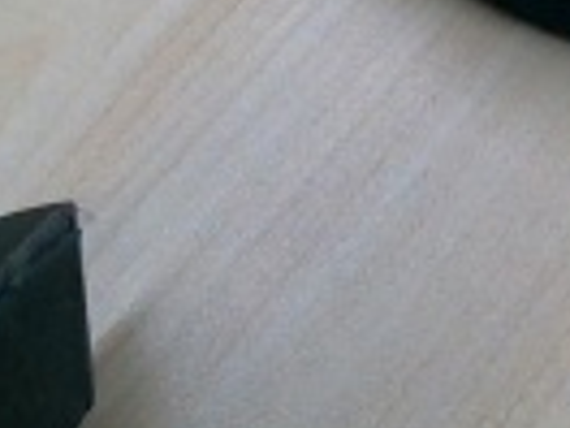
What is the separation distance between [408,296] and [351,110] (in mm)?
27

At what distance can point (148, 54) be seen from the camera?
130 millimetres

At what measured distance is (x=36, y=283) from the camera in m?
0.081

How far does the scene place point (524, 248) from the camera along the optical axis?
0.371ft

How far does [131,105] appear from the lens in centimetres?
12.6

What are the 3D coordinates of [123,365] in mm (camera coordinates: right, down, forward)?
(-18, 17, 110)

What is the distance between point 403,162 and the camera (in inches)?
4.70

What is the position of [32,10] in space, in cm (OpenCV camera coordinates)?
(-3.5, -2.8, 13.4)

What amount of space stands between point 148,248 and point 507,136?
4.8 cm

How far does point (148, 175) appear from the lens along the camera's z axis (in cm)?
12.1

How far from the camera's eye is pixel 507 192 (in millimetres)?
117

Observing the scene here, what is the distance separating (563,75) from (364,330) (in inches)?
1.77

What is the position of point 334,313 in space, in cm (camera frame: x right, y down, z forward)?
(0.6, 1.2, 11.1)

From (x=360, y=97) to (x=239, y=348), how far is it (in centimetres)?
3.7

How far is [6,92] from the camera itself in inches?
5.05

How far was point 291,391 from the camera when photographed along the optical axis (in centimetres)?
10.7

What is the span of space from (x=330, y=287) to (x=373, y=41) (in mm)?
37
